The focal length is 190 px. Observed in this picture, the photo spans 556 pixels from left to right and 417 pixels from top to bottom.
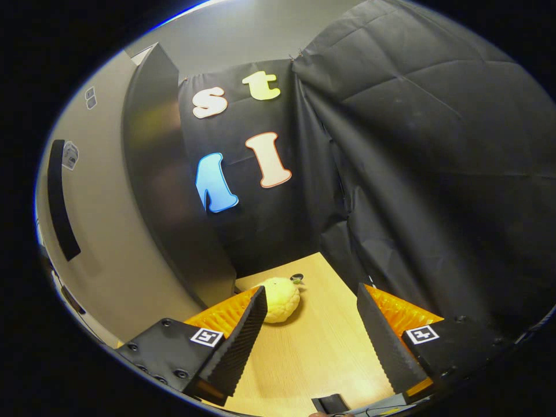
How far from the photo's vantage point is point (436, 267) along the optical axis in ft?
1.373

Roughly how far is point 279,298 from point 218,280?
0.595 feet

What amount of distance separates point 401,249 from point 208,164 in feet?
3.119

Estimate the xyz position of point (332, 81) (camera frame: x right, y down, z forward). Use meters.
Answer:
(0.209, -0.662, 0.629)

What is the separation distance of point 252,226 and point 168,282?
0.640 meters

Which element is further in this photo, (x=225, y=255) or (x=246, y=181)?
(x=246, y=181)

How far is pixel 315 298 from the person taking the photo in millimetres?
529

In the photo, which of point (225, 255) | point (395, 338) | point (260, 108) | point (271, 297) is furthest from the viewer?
point (260, 108)

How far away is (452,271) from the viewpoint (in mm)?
360

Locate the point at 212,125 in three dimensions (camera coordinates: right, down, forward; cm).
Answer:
(-35.7, -47.9, 83.7)

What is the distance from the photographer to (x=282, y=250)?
96.8 centimetres

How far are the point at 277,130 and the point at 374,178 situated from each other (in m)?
0.589

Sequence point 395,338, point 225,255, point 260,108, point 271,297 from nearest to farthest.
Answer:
1. point 395,338
2. point 271,297
3. point 225,255
4. point 260,108

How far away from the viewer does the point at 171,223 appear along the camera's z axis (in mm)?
361

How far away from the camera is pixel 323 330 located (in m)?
0.381

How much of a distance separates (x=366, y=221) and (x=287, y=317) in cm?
59.4

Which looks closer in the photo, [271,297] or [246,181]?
[271,297]

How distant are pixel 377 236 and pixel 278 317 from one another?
1.889 feet

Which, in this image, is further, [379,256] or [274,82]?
[274,82]

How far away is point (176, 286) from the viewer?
304 mm

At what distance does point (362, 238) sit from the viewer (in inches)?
31.67

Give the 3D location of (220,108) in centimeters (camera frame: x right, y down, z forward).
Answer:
(-33.7, -61.0, 83.8)

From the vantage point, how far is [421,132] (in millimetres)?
368
